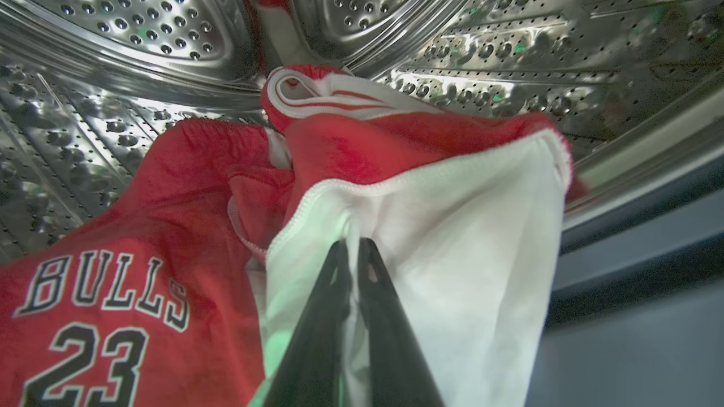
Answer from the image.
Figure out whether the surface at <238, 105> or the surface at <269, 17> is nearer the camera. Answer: surface at <269, 17>
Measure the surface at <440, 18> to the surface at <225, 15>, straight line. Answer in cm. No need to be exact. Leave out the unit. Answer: 21
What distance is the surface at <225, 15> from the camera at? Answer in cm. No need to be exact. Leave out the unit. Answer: 25
